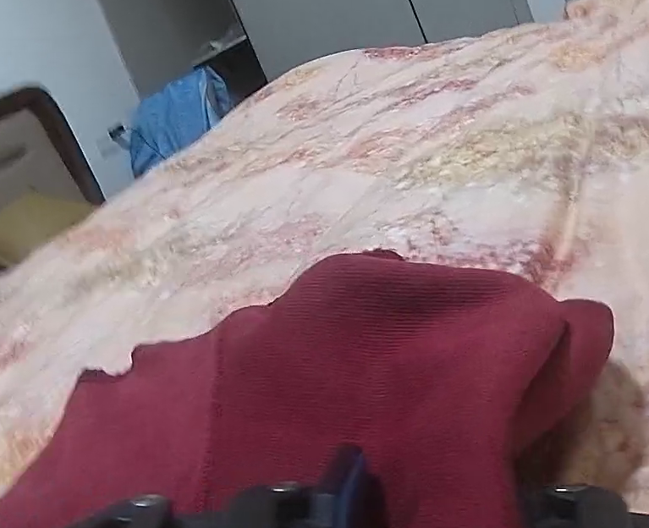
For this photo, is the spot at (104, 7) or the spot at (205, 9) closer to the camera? The spot at (104, 7).
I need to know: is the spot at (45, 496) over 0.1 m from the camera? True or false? True.
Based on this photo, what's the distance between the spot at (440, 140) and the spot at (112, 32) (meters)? Approximately 2.76 m.
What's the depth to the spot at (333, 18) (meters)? Approximately 2.83 m.
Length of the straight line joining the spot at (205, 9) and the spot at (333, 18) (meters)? Approximately 1.03 m.
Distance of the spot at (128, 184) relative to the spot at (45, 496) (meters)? Approximately 2.77 m.
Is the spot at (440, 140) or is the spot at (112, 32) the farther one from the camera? The spot at (112, 32).
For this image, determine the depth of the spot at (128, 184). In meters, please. Approximately 2.82 m.
